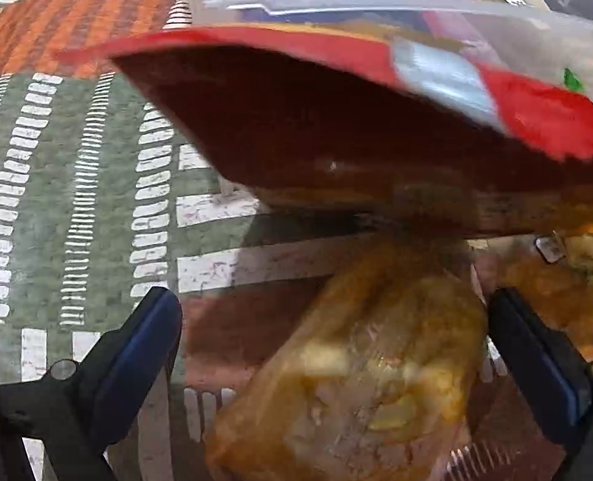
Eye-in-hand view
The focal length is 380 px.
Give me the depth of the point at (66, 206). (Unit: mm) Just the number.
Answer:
134
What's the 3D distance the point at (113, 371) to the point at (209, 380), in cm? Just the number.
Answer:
4.2
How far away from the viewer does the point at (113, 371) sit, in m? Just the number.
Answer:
0.072
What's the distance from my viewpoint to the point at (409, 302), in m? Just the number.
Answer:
0.085
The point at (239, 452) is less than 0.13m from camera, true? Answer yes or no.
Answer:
yes
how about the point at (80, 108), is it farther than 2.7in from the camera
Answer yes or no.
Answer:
yes
